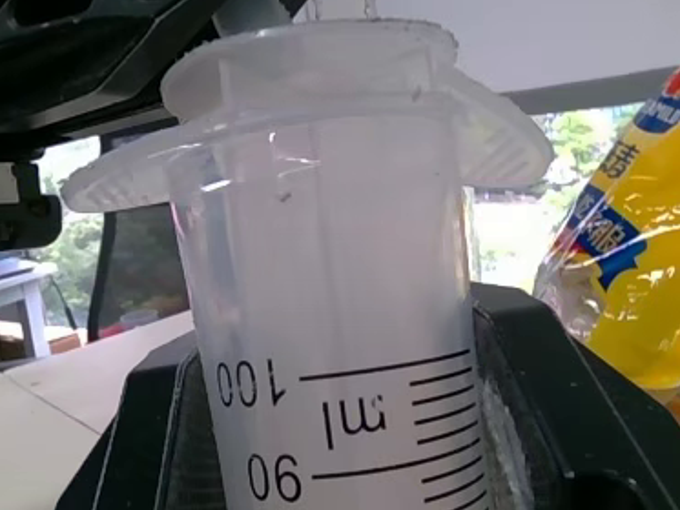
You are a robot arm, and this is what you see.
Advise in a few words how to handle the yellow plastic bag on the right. Grip gently, avoid crushing it.
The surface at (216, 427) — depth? 8.0 cm.
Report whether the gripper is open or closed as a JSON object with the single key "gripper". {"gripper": "open"}
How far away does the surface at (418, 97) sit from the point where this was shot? 8.0 cm.
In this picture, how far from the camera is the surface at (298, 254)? 7.7 cm.
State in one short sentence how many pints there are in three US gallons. Three US gallons is 24 US pints.
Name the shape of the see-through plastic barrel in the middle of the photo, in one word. Cylinder
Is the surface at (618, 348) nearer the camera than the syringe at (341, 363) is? No.
